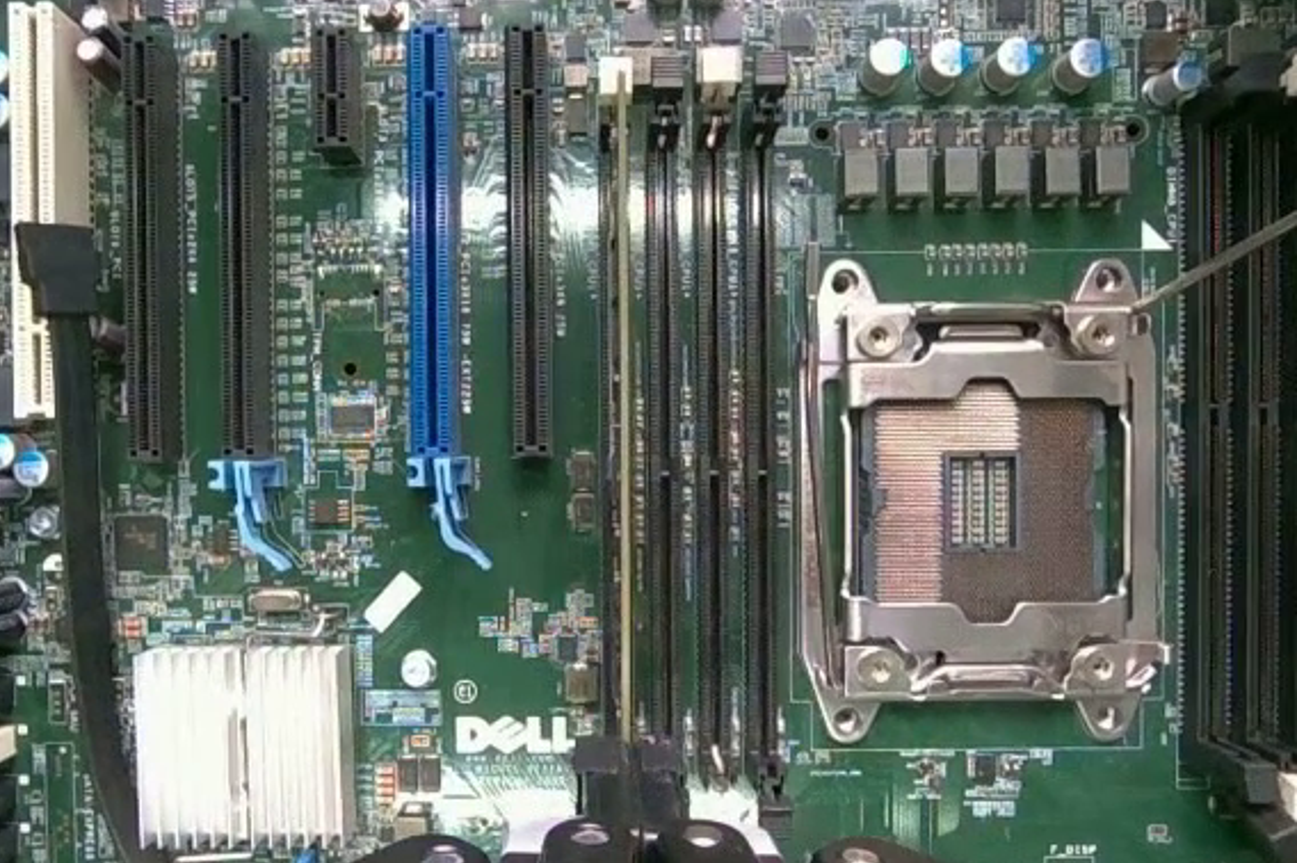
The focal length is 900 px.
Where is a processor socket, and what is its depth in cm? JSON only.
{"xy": [980, 437], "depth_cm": 18.9}
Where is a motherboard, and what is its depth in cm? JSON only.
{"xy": [791, 220], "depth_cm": 19.2}
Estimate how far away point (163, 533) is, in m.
0.197
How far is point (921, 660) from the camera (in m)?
0.188
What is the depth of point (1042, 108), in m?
0.190
